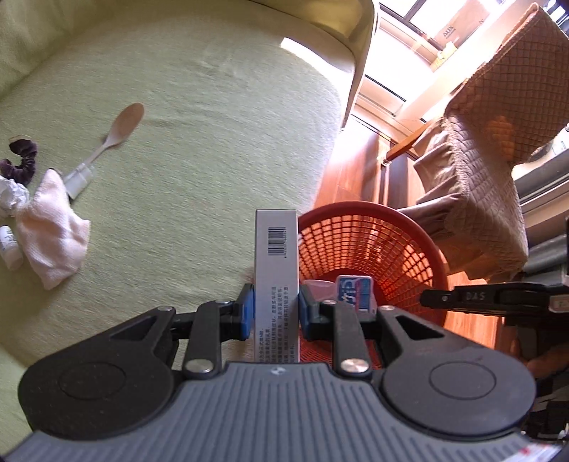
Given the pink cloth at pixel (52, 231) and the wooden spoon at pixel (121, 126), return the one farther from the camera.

The wooden spoon.

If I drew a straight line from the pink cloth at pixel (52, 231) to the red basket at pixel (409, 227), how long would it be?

360 mm.

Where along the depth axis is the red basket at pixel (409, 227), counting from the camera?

264 mm.

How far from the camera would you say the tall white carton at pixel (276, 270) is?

136 mm.

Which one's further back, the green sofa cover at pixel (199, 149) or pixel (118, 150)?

The green sofa cover at pixel (199, 149).

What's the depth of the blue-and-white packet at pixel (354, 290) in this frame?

335 mm.

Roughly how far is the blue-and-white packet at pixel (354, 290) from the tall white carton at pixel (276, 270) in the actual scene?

230 mm.

